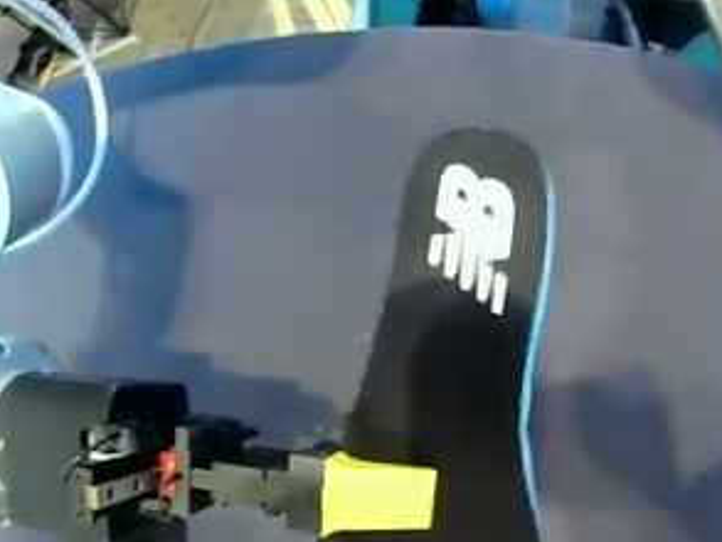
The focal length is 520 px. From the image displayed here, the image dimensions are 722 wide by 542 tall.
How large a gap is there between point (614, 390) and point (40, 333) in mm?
602

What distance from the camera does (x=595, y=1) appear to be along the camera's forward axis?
29.05 inches

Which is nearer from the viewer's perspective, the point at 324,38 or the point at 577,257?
the point at 577,257

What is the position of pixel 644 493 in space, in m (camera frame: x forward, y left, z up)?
(0.344, -0.228, -0.167)

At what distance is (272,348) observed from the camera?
44.9 centimetres

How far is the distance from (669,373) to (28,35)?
2403 mm

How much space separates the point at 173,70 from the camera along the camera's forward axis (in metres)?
0.561

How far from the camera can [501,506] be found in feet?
0.528

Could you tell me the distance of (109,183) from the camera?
1.792 ft

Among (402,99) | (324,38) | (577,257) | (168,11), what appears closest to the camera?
(577,257)

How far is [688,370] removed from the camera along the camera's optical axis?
0.359 m

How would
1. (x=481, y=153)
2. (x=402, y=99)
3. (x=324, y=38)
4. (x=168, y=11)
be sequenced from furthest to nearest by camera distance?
1. (x=168, y=11)
2. (x=324, y=38)
3. (x=402, y=99)
4. (x=481, y=153)

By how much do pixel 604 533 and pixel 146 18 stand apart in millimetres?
2088

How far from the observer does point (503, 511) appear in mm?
160

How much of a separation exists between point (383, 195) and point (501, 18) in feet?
1.927

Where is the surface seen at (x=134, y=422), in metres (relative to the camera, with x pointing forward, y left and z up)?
(0.181, 0.088, -0.054)

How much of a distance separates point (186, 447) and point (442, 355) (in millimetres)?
97

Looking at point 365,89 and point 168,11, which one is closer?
point 365,89

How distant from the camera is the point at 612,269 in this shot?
39.4 centimetres

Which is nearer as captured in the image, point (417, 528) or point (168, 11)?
point (417, 528)

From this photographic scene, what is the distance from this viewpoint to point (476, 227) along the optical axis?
0.194 metres

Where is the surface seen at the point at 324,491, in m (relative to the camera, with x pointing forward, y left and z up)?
(0.157, 0.012, -0.070)

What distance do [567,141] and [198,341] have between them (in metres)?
0.379
